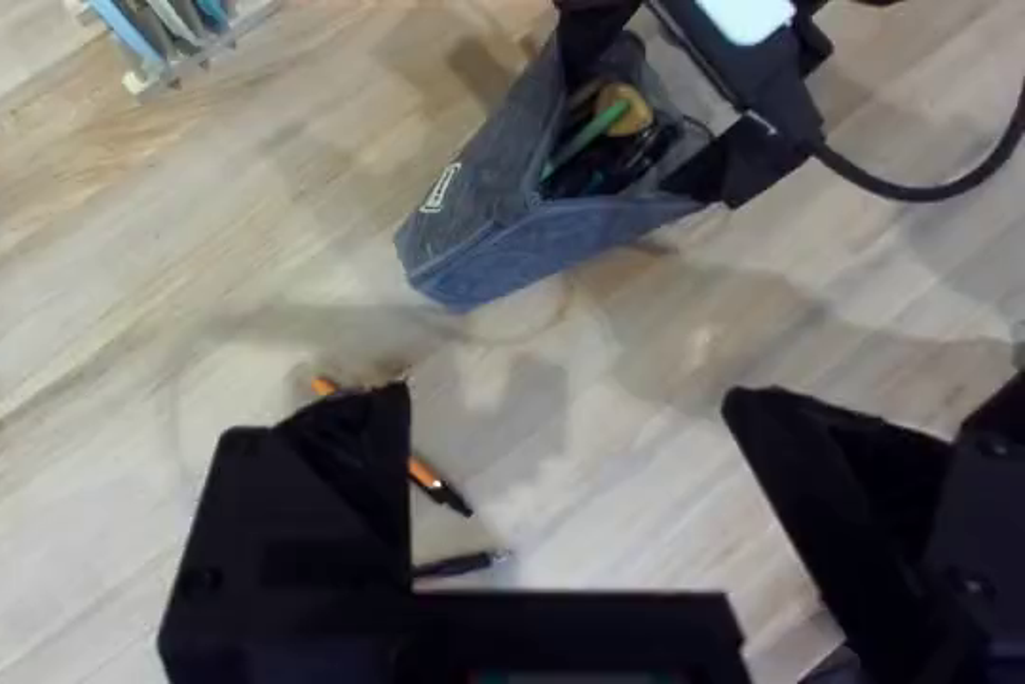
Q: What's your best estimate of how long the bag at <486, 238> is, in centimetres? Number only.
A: 20.6
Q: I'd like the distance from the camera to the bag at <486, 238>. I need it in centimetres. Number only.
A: 41.6
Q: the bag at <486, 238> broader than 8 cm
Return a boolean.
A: True
